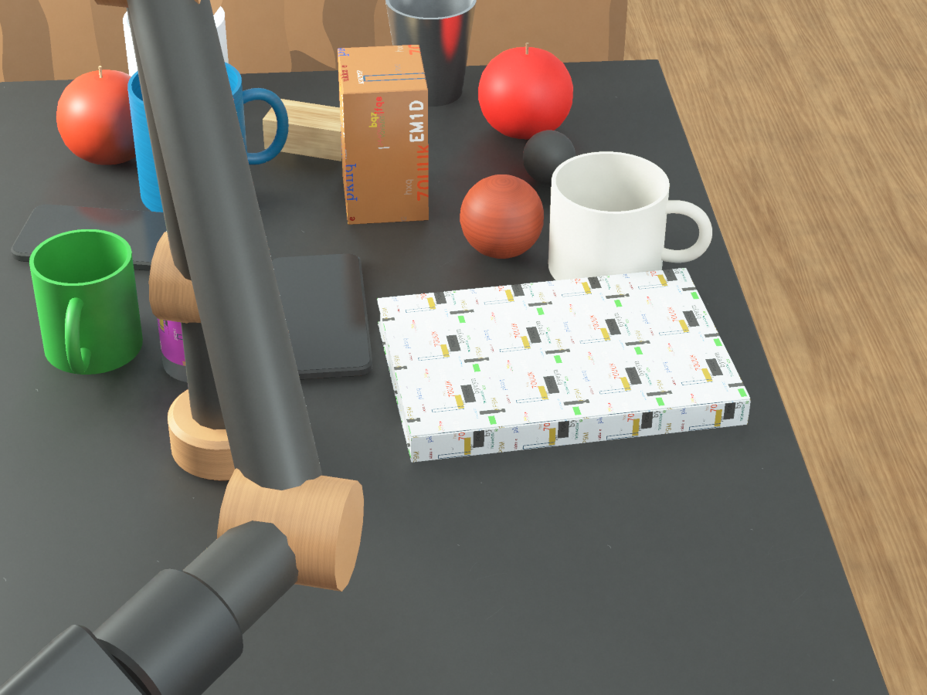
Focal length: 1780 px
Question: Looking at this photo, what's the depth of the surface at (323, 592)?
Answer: 1.12 meters

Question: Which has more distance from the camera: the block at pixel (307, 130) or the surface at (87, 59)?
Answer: the surface at (87, 59)

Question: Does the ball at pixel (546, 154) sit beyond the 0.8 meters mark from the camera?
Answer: yep

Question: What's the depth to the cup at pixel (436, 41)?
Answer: 1.57 meters

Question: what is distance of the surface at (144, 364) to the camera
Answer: 1.31 meters

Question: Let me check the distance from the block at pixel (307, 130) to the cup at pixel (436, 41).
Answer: 0.14 meters

